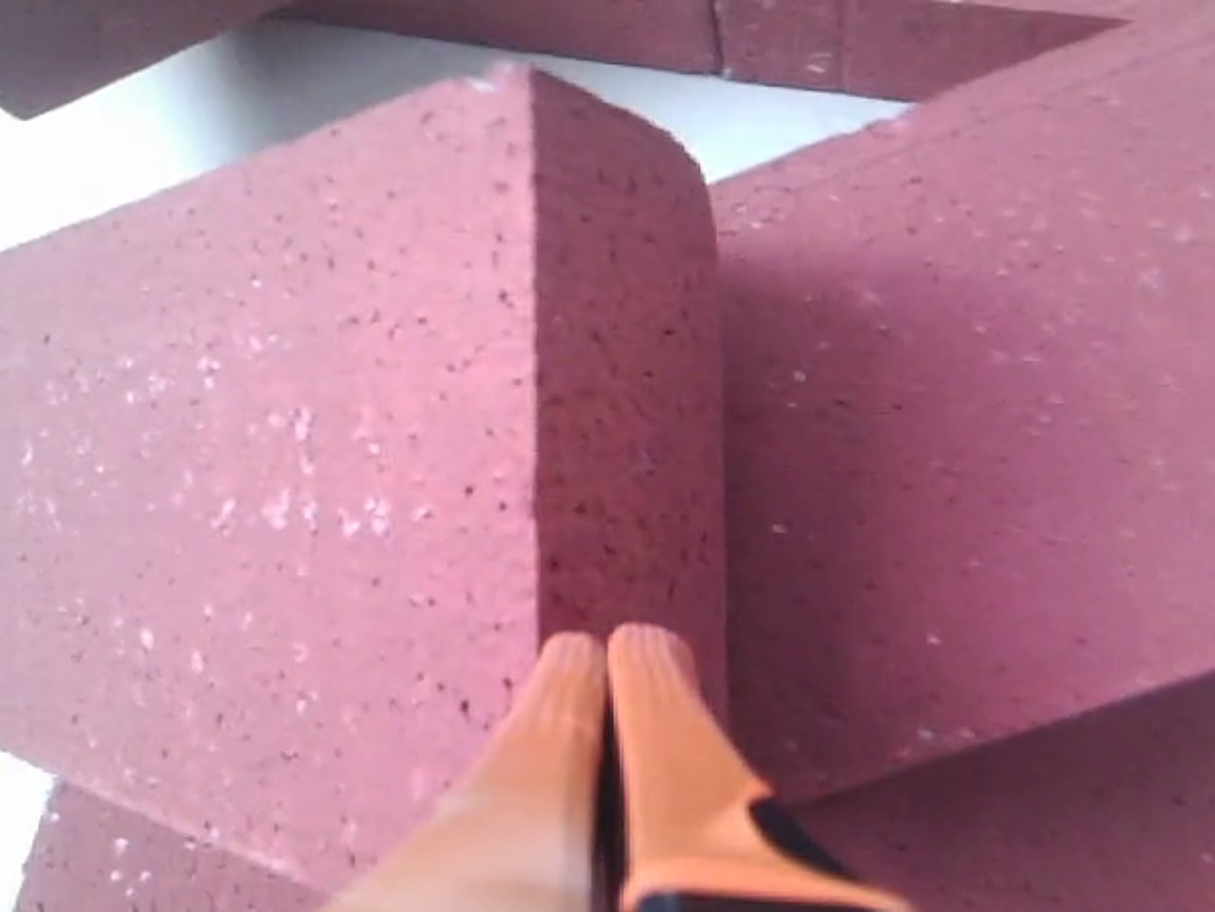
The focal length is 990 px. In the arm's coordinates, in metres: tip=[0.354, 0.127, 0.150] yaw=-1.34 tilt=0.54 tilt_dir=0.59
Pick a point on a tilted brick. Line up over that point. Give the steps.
Tilted brick: pixel (624, 406)
Spot straight below the gripper: (681, 664)
Offset right in the image ≈ -0.003 m
Offset up in the image ≈ 0.040 m
Image right, in the arm's axes = (cos(yaw), sin(yaw)) = (cos(-1.34), sin(-1.34)) = (0.229, -0.973)
Image up, in the arm's axes = (-sin(yaw), cos(yaw)) = (0.973, 0.229)
Move = offset right * image right + offset up * image up = -0.003 * (0.229, -0.973) + 0.040 * (0.973, 0.229) = (0.038, 0.012) m
Goal = tip + move = (0.354, 0.127) + (0.038, 0.012) = (0.392, 0.139) m
Length of the move = sqrt(0.038^2 + 0.012^2) = 0.040 m
Lined up already (within 0.02 m)? 0.040 >= 0.02, so no
